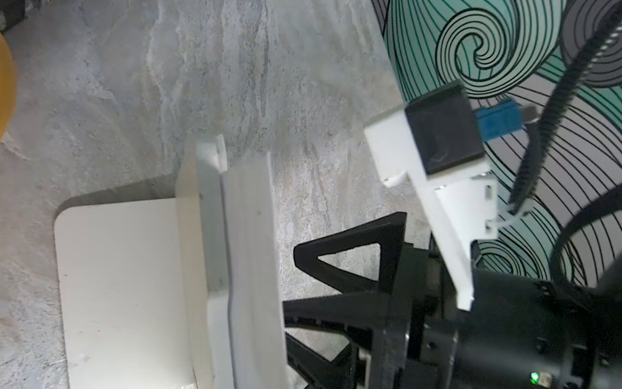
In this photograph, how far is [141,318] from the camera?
0.309 meters

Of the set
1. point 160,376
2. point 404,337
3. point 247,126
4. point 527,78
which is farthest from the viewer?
point 527,78

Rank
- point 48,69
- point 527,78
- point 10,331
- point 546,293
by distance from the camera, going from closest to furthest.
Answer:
point 546,293
point 10,331
point 48,69
point 527,78

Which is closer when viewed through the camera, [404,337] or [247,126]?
[404,337]

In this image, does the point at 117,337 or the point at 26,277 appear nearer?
the point at 26,277

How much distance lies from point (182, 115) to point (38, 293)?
0.590 feet

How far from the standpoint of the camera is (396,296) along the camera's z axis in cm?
17.2

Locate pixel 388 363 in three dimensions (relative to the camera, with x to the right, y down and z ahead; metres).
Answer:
(0.033, 0.068, 0.160)

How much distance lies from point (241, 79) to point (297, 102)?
73mm

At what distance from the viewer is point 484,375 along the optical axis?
180mm

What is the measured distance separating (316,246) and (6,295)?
224mm

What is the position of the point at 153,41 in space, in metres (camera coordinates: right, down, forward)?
(-0.144, -0.129, 0.338)

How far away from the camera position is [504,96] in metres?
0.527

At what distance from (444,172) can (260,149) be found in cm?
26.1

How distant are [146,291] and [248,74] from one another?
22.6 cm

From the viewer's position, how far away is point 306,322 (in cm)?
18.8

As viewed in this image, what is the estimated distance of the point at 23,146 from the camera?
0.271m

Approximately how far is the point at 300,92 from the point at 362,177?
0.130 meters

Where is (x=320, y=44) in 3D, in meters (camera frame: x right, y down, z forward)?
(0.010, -0.171, 0.467)

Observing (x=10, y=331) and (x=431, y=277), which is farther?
(x=10, y=331)

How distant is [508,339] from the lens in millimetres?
176

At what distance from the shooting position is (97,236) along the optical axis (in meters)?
0.293

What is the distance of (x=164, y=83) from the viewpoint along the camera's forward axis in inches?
13.44
